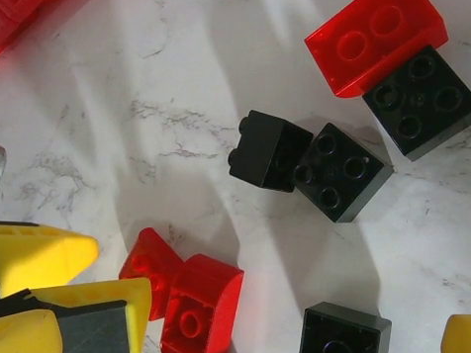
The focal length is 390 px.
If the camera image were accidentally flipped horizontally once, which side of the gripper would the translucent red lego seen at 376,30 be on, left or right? left
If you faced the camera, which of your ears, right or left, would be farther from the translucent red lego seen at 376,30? right
